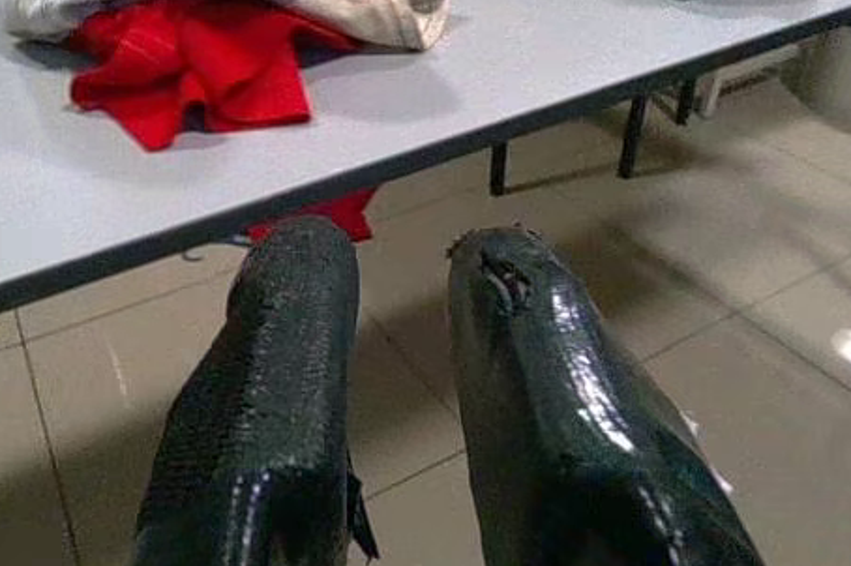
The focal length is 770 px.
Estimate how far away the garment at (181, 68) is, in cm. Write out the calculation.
True size: about 17.1 cm
Edges: (72, 90), (345, 36)
Size in pixels = sqrt((345 - 72)^2 + (90 - 36)^2) = 278 px
Distance = focal length * true size / size in pixels = 770 * 17.1 / 278 = 47.4 cm
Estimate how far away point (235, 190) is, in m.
0.38
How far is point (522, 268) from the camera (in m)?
0.08
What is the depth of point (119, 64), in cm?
44.4
